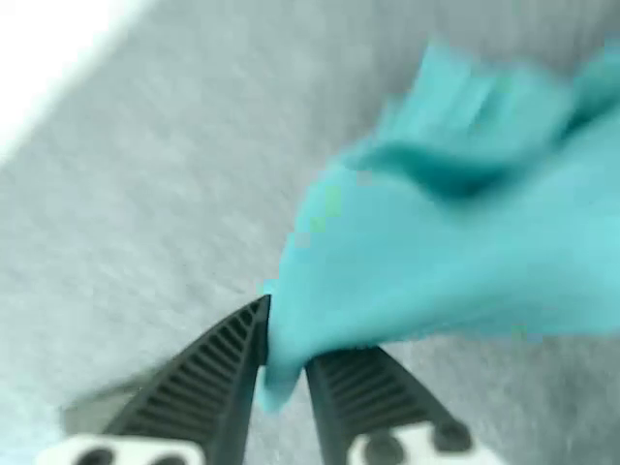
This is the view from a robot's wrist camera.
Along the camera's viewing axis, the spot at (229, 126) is 0.298 metres out.
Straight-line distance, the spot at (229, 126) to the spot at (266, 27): 0.067 metres.
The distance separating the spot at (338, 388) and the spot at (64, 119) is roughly 0.316 metres.
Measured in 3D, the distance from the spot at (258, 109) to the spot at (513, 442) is 0.262 metres.
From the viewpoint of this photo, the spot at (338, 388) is 0.098 metres away.
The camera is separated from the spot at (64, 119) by 0.327 metres.
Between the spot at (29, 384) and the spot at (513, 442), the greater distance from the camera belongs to the spot at (29, 384).
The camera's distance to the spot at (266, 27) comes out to 0.283 metres.
